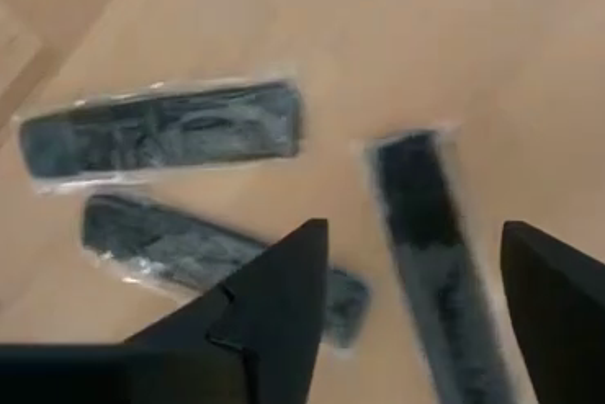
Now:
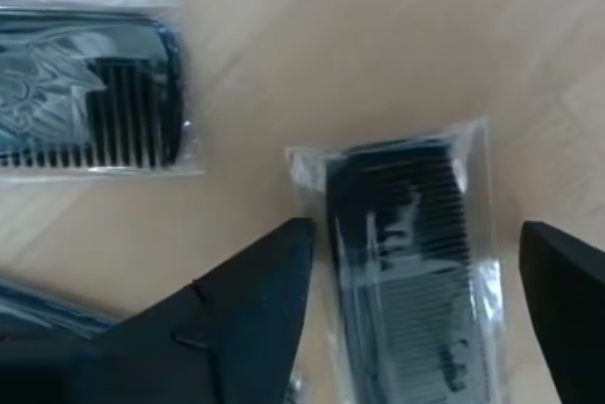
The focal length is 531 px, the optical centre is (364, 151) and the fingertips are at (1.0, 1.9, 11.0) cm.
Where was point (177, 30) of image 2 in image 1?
[297, 90]
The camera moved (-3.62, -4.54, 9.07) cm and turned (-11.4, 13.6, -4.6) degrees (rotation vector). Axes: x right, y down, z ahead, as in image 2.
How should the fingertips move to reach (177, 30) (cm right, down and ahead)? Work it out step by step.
Same point in image 1: (297, 90)
Lens distortion: small
Without the rotation = (297, 90) rotated by (11.4, -13.6, 4.6) degrees = (166, -40)
Parallax in y = -40 − 30 = -70 px
Pixels from centre = -40 − 151 = -191 px
Depth = (focal length × move down − pixels from centre × move ahead) ÷ parallax = (531 × (-4.54) − (-191) × 9.07) ÷ (-70) = (-2410.74 − (-1732.37)) ÷ (-70) = -678.37 ÷ (-70) = 9.7 cm
Right of the camera = (x − centre x) × depth ÷ focal length = (177 − 364) × 9.7 ÷ 531 = -3.4 cm
Down from the camera = (y − centre y) × depth ÷ focal length = (30 − 151) × 9.7 ÷ 531 = -2.2 cm
From the fingertips = (right, down, depth) − fingertips = (-3.4, -2.2, 9.7) − (1.0, 1.9, 11.0) = (-4.4, -4.1, -1.3) cm
Between the fingers? no
